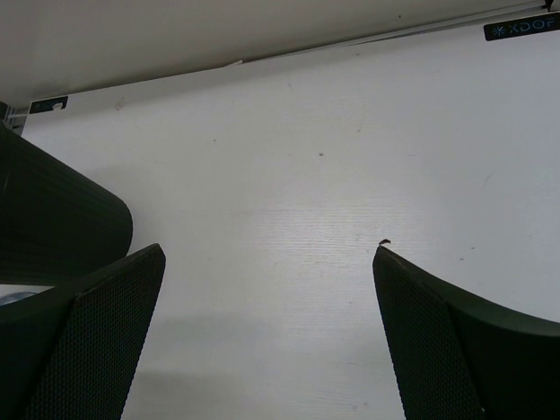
Q1. What depth does the camera see point 170,97 at? No need to be exact. Spell it out.
A1. Seven hundred twenty-nine millimetres.

Q2. camera distance: point 310,180 less than point 11,238? Return a boolean.
A2. False

Q3. Point 313,301 vs point 270,171, which is nearer the lens?
A3. Point 313,301.

Q4. what is distance of point 165,400 to the camera
No need to be exact. Spell it out.
A4. Five hundred thirty-four millimetres.

Q5. what's the real distance point 165,400 to point 11,238
No need to be exact. Spell it out.
A5. Three hundred twenty-one millimetres.

Q6. Less than 300 millimetres between the lens and point 255,91? Return a boolean.
A6. False

